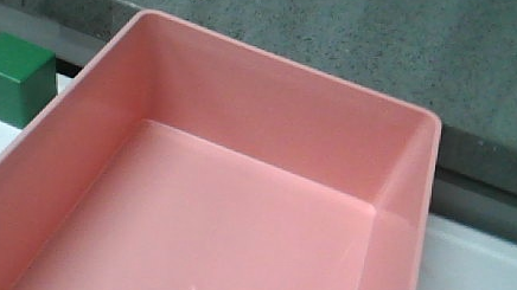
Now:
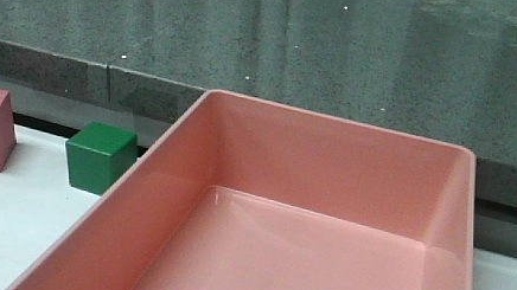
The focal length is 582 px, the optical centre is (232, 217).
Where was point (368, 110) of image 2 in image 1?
[330, 51]
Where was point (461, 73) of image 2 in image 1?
[442, 3]
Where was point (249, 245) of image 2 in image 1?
[181, 201]
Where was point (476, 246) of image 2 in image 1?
[429, 213]
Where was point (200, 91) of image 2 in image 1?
[133, 9]
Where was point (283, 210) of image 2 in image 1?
[225, 156]
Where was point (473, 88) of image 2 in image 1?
[453, 23]
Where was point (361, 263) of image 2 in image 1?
[303, 228]
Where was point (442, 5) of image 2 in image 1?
out of view
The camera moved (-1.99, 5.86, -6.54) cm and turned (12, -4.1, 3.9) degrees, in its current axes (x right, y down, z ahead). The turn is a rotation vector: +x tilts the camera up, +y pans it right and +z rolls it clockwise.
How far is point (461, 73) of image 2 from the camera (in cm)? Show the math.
Match in image 1: (442, 3)
Lens distortion: small
Without the rotation = (442, 3) rotated by (-12, 4.1, -3.9) degrees = (467, 115)
Shift in y = 115 - 73 = 42 px
Pixels from centre = 115 - 217 = -102 px
Depth = (focal length × move down - pixels from centre × move ahead) / shift = (582 × 5.86 - (-102) × (-6.54)) / 42 = (3410.52 - 667.08) / 42 = 2743.44 / 42 = 65.3 cm
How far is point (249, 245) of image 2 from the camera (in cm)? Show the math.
Match in image 1: (181, 201)
Lens distortion: small
Without the rotation = (181, 201) rotated by (-12, 4.1, -3.9) degrees = (226, 326)
Shift in y = 326 - 245 = 81 px
Pixels from centre = 326 - 217 = 109 px
Depth = (focal length × move down - pixels from centre × move ahead) / shift = (582 × 5.86 - 109 × (-6.54)) / 81 = (3410.52 - (-712.86)) / 81 = 4123.38 / 81 = 50.9 cm
